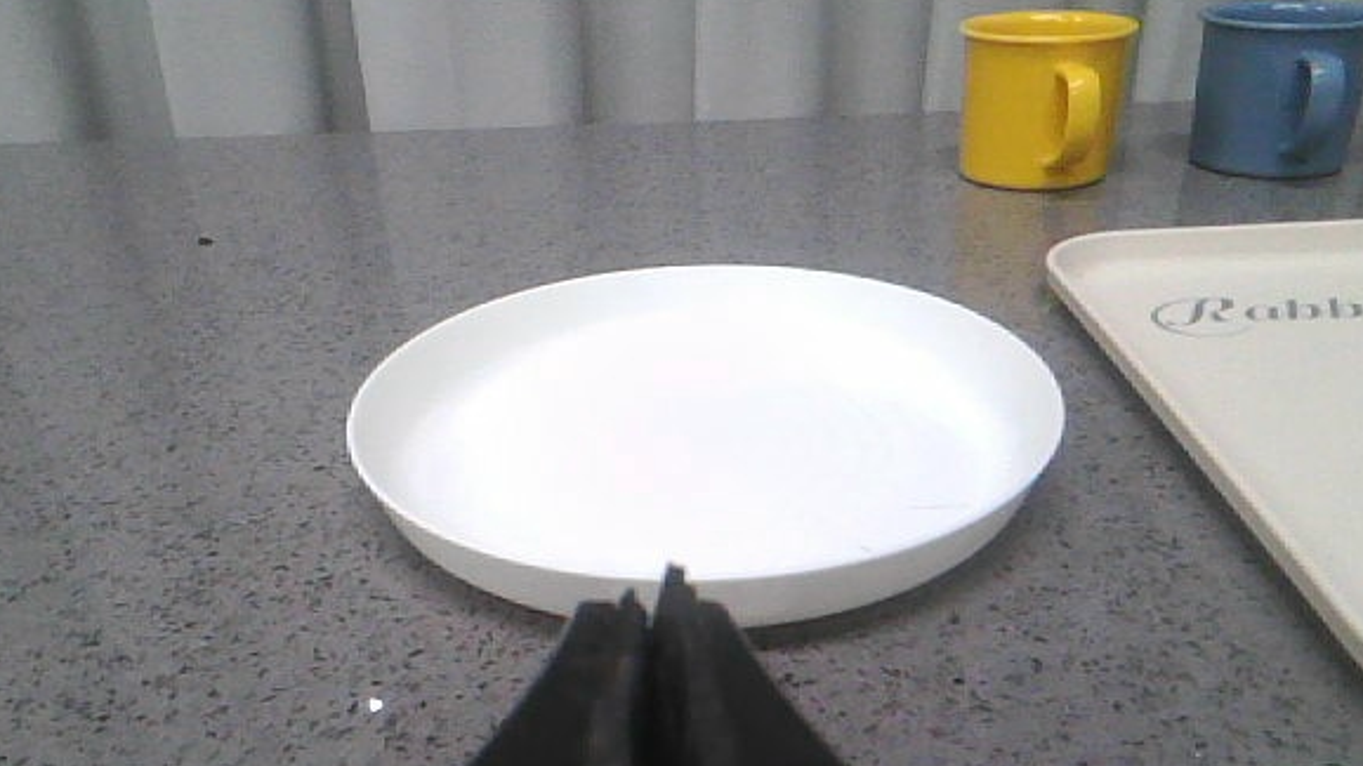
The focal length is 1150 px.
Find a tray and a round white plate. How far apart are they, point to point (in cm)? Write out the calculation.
Tray: pixel (1258, 338), depth ≈ 36.4 cm
Round white plate: pixel (812, 439), depth ≈ 31.9 cm
Difference across the image ≈ 14.8 cm
Depth difference = 36.4 − 31.9 = 4.5 cm
Straight-line distance = √(difference across the image² + depth difference²) = √(14.8² + 4.5²) = 15.5 cm
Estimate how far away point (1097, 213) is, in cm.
50.5
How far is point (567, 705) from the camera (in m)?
0.095
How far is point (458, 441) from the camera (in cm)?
32.6
